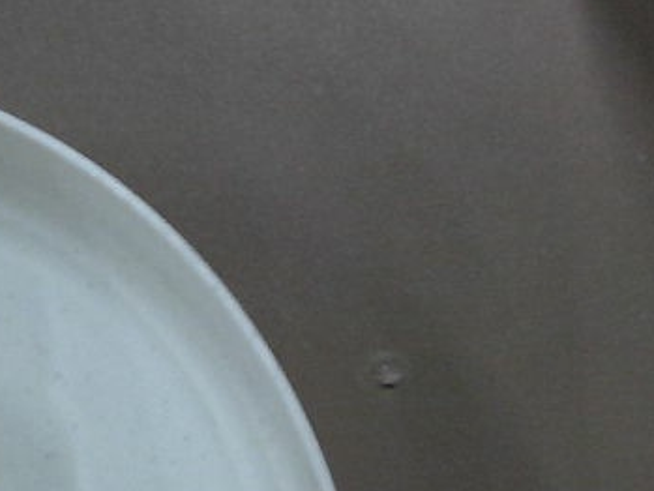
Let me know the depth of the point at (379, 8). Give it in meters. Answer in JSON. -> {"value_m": 0.158}
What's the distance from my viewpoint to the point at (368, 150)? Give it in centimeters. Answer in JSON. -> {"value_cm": 15.8}
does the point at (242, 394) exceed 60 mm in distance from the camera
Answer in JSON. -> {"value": true}
